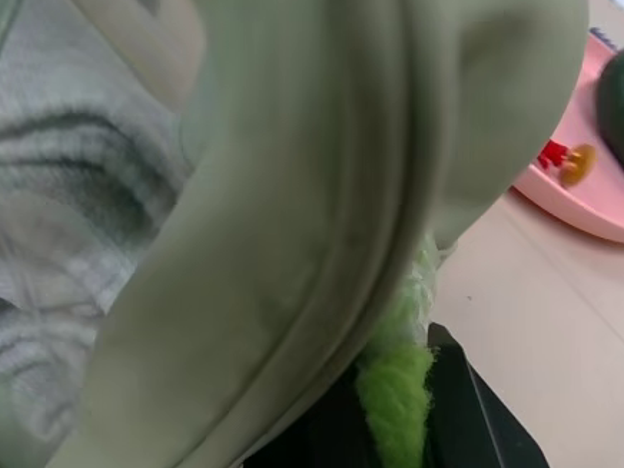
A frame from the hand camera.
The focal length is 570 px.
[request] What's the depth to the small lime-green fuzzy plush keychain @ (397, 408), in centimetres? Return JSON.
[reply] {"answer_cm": 6.1}
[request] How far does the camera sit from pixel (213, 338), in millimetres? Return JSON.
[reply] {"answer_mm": 62}
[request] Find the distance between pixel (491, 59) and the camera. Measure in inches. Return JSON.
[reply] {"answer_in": 3.0}
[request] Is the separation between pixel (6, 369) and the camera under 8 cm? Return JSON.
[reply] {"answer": false}
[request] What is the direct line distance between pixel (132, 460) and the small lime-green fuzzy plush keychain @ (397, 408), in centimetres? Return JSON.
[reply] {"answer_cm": 3.5}
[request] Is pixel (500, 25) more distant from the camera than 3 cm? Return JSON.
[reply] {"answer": true}
